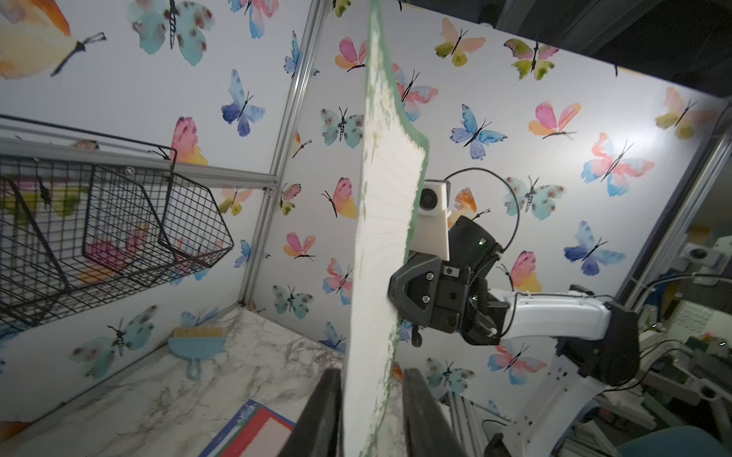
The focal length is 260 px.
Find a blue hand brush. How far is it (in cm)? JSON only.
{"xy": [194, 343], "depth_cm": 61.4}
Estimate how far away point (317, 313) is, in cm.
86.4
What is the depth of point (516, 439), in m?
0.466
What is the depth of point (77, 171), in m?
0.330
